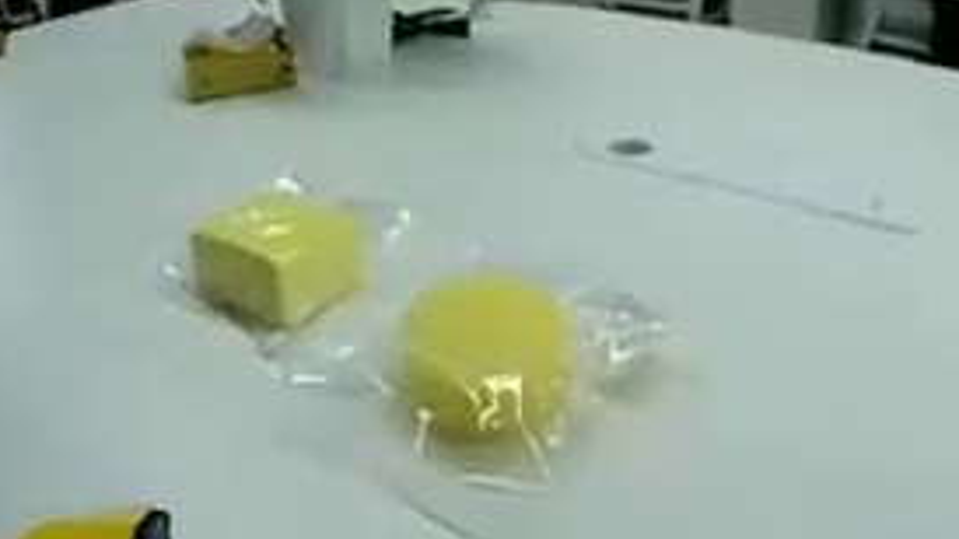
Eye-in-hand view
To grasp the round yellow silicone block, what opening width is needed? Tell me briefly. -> Something like 71mm.
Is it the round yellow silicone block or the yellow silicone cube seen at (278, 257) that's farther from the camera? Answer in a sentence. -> The yellow silicone cube is the more distant one.
